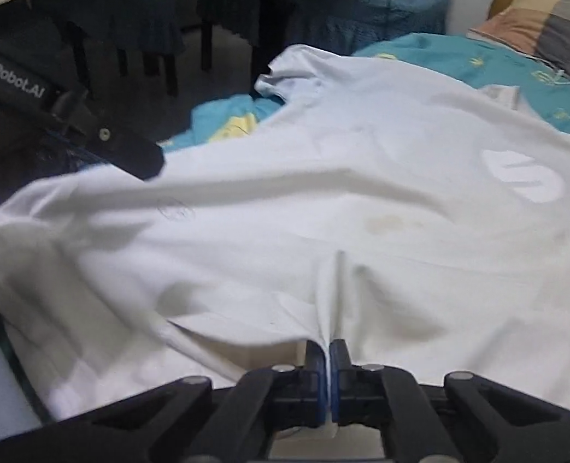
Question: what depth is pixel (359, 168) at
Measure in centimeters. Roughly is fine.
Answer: 33 centimeters

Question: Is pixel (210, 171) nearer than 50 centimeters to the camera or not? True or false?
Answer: True

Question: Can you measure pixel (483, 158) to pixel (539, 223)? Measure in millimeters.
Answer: 105 millimeters

